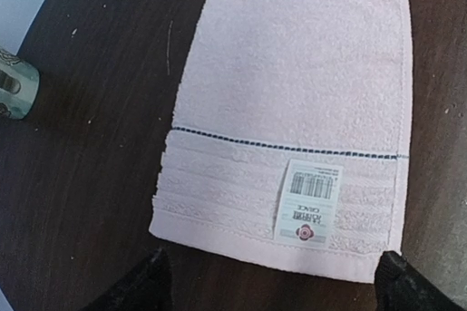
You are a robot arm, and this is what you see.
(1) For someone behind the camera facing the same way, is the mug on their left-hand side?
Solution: Yes.
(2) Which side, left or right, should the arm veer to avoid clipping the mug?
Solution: Right.
